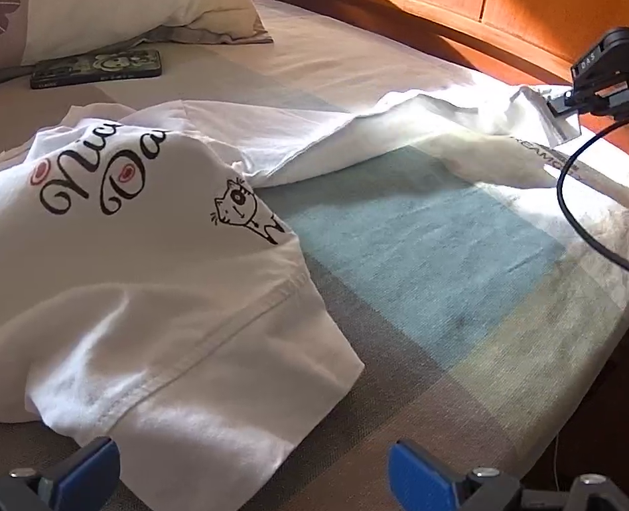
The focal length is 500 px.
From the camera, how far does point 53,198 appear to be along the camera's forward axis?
19.5cm

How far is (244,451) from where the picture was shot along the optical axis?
6.65 inches

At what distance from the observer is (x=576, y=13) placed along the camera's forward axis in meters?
0.549

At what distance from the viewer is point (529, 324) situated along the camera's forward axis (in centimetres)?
29.1

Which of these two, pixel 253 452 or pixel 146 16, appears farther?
pixel 146 16

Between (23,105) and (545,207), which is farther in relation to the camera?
(23,105)

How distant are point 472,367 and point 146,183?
19.4cm

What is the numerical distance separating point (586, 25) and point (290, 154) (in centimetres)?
49.8

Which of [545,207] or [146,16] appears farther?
[146,16]

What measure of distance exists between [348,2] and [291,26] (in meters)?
0.152

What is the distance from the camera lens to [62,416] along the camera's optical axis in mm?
158

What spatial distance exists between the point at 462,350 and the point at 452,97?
391 millimetres

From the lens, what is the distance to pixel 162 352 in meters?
0.186

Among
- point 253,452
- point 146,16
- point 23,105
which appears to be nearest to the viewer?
point 253,452

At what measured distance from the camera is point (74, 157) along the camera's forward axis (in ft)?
0.653

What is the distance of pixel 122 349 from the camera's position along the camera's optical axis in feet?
0.588

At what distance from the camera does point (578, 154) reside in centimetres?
49.2

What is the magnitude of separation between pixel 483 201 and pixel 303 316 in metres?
0.223

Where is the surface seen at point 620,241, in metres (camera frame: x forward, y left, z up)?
(0.384, -0.275, 0.023)

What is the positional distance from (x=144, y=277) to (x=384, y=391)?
13.0cm

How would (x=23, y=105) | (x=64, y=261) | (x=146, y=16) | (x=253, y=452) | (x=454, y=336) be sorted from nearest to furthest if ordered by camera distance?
(x=253, y=452), (x=64, y=261), (x=454, y=336), (x=23, y=105), (x=146, y=16)

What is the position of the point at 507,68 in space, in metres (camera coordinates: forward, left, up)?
(0.656, -0.288, 0.282)

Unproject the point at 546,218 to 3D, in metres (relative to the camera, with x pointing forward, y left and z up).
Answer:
(0.382, -0.194, 0.036)
